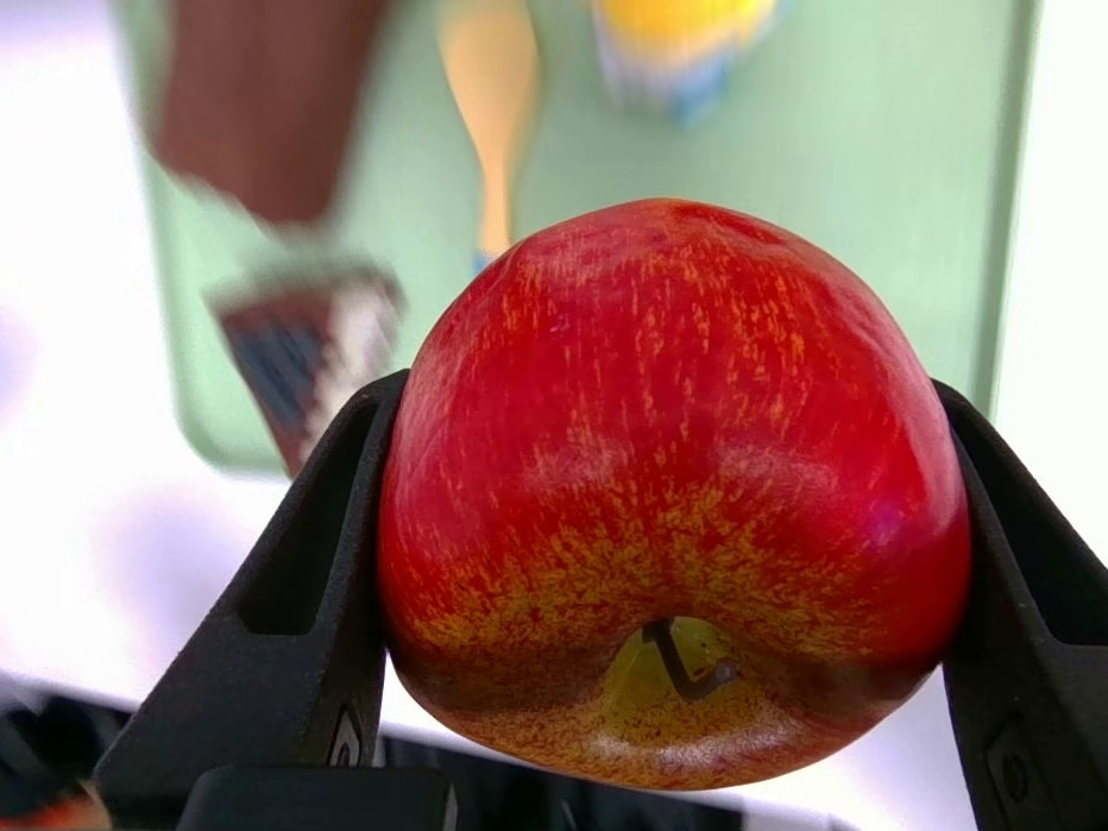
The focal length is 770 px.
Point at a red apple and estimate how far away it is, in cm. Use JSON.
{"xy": [674, 545], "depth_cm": 7.5}
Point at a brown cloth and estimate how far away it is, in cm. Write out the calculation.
Pixel: (268, 55)
Endpoints: (165, 89), (354, 114)
Span in the image = √((354 − 165)² + (114 − 89)²) = 191 px
Actual span ≈ 7.5 cm
Distance = focal length × actual span / span in the image = 770 × 7.5 / 191 = 30.2 cm
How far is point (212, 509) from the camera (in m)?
0.423
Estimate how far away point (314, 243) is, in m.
0.364
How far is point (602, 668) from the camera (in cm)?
9.2
